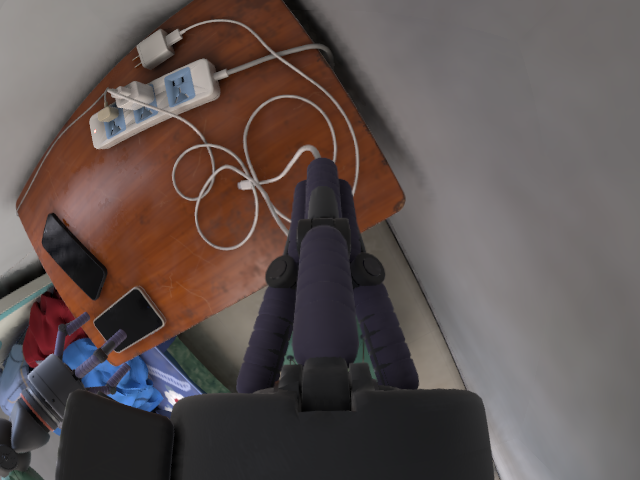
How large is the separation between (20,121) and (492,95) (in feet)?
1.712

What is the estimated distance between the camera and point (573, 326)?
0.433ft

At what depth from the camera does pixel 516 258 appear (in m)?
0.187

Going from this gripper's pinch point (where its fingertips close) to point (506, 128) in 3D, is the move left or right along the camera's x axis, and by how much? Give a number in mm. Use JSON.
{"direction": "right", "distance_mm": 95}

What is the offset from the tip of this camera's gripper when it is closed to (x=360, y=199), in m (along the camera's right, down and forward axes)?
(0.047, -0.028, 0.211)

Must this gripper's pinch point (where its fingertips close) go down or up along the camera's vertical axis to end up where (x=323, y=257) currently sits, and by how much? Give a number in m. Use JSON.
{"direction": "down", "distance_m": 0.024}

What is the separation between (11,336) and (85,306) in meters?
1.244

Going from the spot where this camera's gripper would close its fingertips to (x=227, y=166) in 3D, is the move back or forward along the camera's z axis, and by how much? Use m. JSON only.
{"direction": "forward", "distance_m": 0.174}

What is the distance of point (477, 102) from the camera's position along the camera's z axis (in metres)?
0.134

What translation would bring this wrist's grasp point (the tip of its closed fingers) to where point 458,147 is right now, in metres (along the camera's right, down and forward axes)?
(0.101, -0.048, 0.061)

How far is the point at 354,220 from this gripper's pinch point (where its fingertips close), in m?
0.021

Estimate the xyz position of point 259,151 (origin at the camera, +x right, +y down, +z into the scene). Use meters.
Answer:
(-0.071, -0.104, 0.328)

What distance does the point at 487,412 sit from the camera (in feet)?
2.712

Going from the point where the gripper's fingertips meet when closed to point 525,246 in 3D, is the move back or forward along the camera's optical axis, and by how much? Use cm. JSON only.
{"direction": "forward", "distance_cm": 3.3}

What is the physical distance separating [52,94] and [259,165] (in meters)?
0.327

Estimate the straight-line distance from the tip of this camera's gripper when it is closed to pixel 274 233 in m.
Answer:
0.231

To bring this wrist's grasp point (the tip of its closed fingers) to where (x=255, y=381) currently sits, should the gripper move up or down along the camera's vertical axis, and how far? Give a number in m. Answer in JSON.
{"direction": "down", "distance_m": 0.065}

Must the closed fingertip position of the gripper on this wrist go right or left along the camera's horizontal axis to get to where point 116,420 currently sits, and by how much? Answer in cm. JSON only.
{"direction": "left", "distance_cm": 3.7}

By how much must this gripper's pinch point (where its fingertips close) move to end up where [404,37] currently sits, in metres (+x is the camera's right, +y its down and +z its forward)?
(0.056, -0.117, 0.028)

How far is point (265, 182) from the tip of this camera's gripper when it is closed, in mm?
192
